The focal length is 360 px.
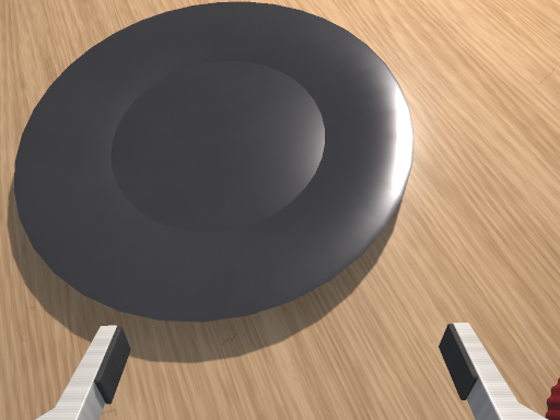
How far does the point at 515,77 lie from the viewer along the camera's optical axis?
236 millimetres

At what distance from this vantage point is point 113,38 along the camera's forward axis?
24.8 centimetres

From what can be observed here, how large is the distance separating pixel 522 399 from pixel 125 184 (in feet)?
0.714

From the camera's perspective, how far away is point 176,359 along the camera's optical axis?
0.541 feet

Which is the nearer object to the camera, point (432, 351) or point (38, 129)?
point (432, 351)

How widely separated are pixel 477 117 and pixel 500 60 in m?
0.056

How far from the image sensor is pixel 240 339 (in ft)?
0.550

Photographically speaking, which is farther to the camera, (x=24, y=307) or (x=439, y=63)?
(x=439, y=63)

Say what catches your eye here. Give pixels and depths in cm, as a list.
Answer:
- plate (213, 161): 21.0 cm

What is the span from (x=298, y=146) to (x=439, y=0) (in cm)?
17.6

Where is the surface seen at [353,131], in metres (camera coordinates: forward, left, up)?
(0.209, -0.042, 0.045)

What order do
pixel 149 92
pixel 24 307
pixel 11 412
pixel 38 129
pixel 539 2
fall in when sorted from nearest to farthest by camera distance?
pixel 11 412
pixel 24 307
pixel 38 129
pixel 149 92
pixel 539 2

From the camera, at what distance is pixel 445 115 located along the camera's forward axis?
22.4cm

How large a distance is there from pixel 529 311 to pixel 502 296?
0.041 feet

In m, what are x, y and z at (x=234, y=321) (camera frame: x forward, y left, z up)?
(0.172, 0.021, -0.052)

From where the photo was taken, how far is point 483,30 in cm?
25.9

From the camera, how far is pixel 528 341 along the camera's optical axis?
16.2 cm

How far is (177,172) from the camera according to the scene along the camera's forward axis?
0.208 meters
